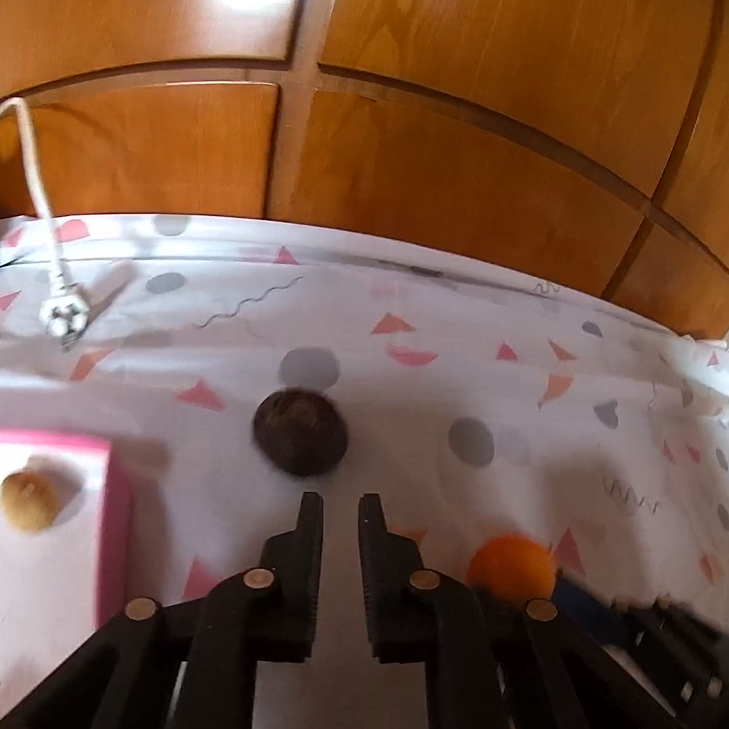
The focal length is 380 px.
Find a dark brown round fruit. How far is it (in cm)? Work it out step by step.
Position in the image: (301, 431)
Edge pixels: (266, 398), (335, 466)
Size in the image = sqrt((335 - 266)^2 + (466 - 398)^2) = 97 px
True size: about 4.3 cm
Depth = focal length * true size / size in the image = 380 * 4.3 / 97 = 16.8 cm
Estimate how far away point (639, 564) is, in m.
0.171
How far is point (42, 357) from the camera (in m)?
0.178
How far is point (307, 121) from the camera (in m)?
0.237
